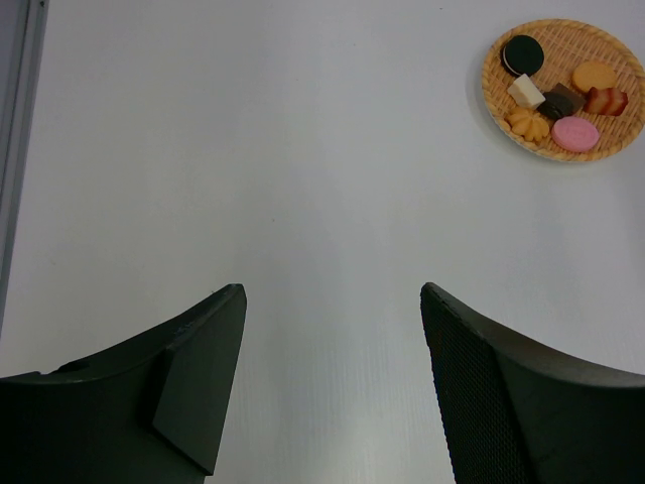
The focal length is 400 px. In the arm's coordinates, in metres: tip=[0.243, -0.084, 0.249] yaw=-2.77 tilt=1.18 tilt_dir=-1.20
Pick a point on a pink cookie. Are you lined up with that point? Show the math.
Pink cookie: pixel (574, 133)
Going straight down, the gripper lands at: (331, 339)
Offset right in the image ~ 0.249 m
Offset up in the image ~ 0.202 m
Image right, in the arm's axes = (cos(yaw), sin(yaw)) = (cos(-2.77), sin(-2.77)) = (-0.932, -0.363)
Image up, in the arm's axes = (-sin(yaw), cos(yaw)) = (0.363, -0.932)
Move = offset right * image right + offset up * image up = 0.249 * (-0.932, -0.363) + 0.202 * (0.363, -0.932) = (-0.159, -0.279) m
New position = tip + move = (0.243, -0.084) + (-0.159, -0.279) = (0.084, -0.363) m
Distance to move = sqrt((-0.159)**2 + (-0.279)**2) = 0.321 m
Lined up (within 0.02 m)? 0.321 >= 0.02, so no
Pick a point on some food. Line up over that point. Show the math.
Food: pixel (610, 101)
Going straight down, the gripper lands at: (331, 339)
Offset right in the image ~ 0.287 m
Offset up in the image ~ 0.236 m
Image right, in the arm's axes = (cos(yaw), sin(yaw)) = (cos(-2.77), sin(-2.77)) = (-0.932, -0.363)
Image up, in the arm's axes = (-sin(yaw), cos(yaw)) = (0.363, -0.932)
Move = offset right * image right + offset up * image up = 0.287 * (-0.932, -0.363) + 0.236 * (0.363, -0.932) = (-0.182, -0.324) m
New position = tip + move = (0.243, -0.084) + (-0.182, -0.324) = (0.061, -0.408) m
Distance to move = sqrt((-0.182)**2 + (-0.324)**2) = 0.372 m
Lined up to begin with (within 0.02 m)? 0.372 >= 0.02, so no
